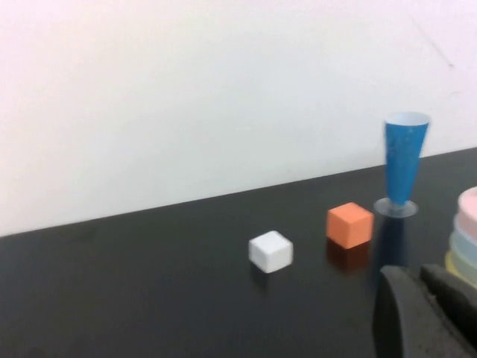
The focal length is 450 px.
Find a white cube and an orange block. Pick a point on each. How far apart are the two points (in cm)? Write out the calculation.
White cube: at (270, 251), depth ≈ 49.6 cm
Orange block: at (348, 221), depth ≈ 52.4 cm
Offset across the image ≈ 9.6 cm
Depth offset = 52.4 − 49.6 = 2.8 cm
Straight-line distance = √(offset across the image² + depth offset²) = √(9.6² + 2.8²) = 10.0 cm
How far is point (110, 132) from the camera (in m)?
0.596
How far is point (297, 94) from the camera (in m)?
0.665
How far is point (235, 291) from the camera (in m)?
0.475
